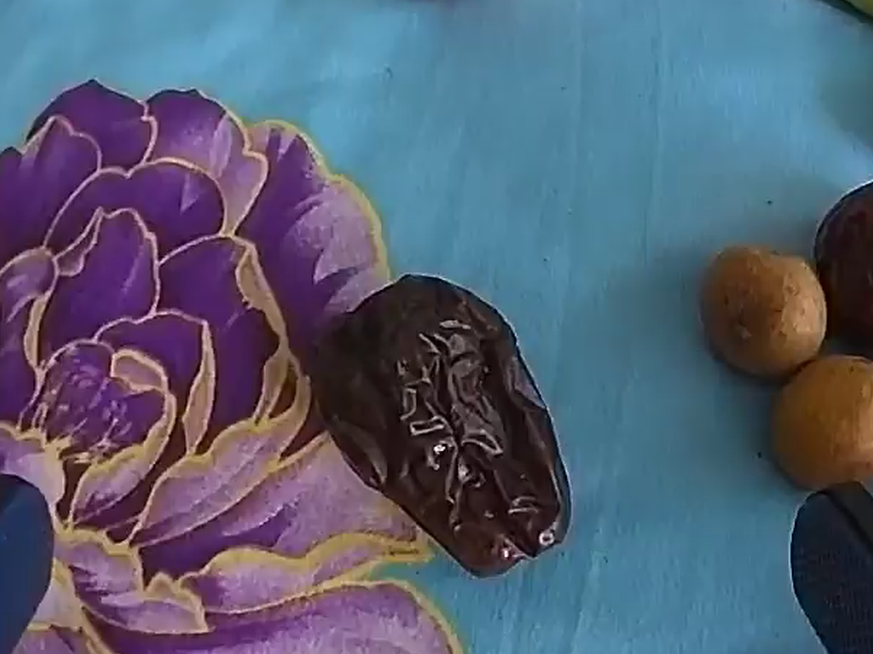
At its longest, the wrinkled dark date @ (x=427, y=393) measures roughly 5.3 centimeters.
The wrinkled dark date @ (x=427, y=393) is roughly 3.4 centimeters across.
Of the pair the wrinkled dark date @ (x=427, y=393) and the blue flowered cloth, the one farther out is the blue flowered cloth.
In the real scene, the wrinkled dark date @ (x=427, y=393) and the blue flowered cloth @ (x=7, y=151) are separated by 13.9 centimeters, point to point.
